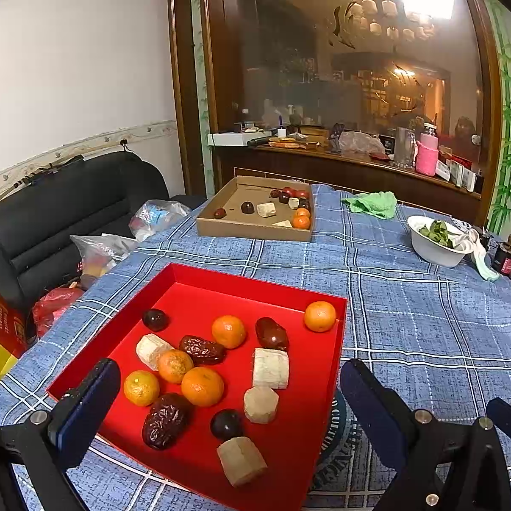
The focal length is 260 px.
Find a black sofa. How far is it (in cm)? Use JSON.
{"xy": [19, 235], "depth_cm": 76.8}
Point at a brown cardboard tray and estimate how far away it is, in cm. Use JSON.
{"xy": [214, 224], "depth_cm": 44.3}
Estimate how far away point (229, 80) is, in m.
1.024
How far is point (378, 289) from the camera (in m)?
0.331
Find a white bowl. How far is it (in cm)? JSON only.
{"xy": [433, 248], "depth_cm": 35.1}
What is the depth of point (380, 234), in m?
0.474
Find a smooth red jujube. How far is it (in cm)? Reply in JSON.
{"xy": [272, 333], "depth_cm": 25.0}
